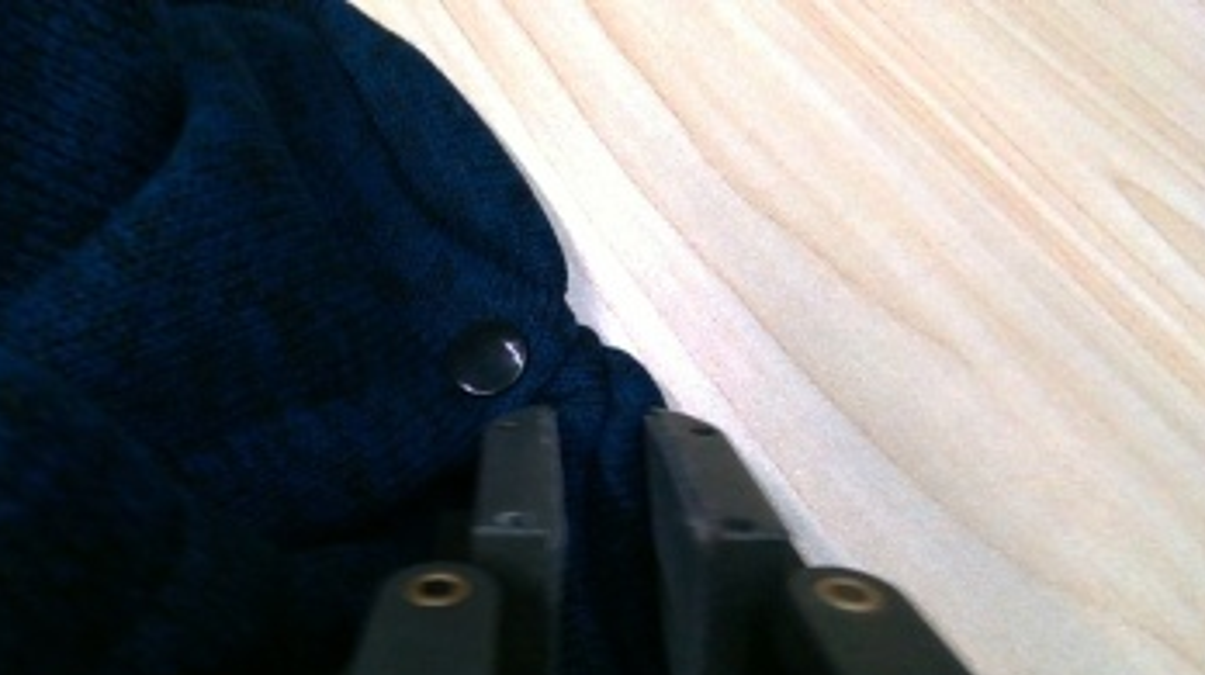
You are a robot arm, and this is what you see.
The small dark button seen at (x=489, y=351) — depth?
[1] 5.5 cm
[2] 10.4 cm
2

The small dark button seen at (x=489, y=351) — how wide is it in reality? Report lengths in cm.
1.1 cm.

